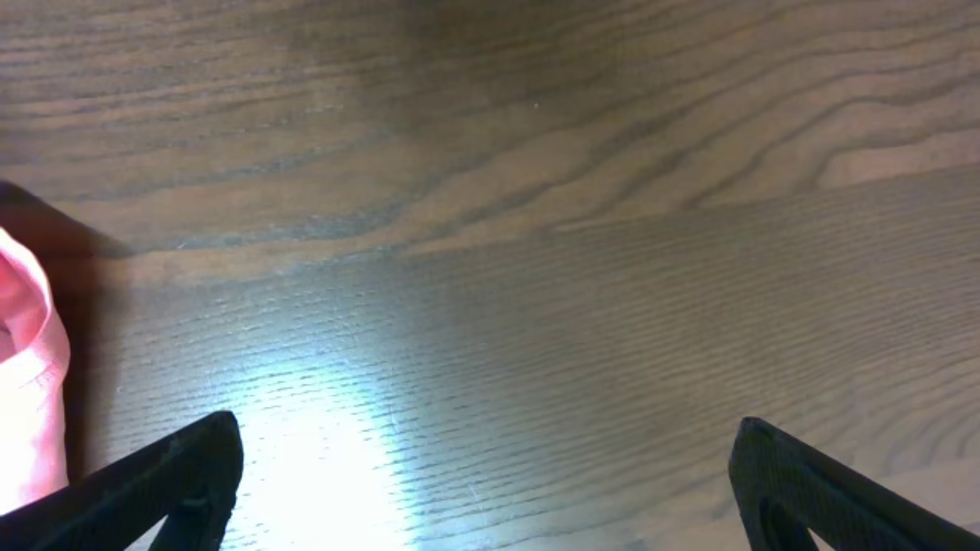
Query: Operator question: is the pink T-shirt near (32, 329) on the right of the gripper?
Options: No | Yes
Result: No
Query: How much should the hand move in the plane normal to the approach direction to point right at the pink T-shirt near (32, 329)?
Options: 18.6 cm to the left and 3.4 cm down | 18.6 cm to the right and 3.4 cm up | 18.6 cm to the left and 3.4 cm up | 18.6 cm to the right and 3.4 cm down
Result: 18.6 cm to the left and 3.4 cm down
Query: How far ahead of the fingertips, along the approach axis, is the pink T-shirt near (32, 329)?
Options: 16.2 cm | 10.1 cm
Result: 10.1 cm
